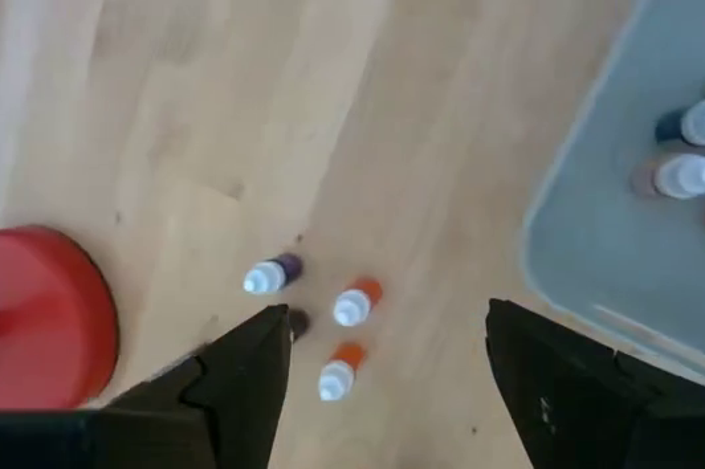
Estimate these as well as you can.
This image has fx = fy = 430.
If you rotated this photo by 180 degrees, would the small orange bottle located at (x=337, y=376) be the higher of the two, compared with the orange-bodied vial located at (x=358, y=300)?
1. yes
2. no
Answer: 1. yes
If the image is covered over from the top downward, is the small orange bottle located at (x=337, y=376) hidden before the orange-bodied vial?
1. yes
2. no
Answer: 2. no
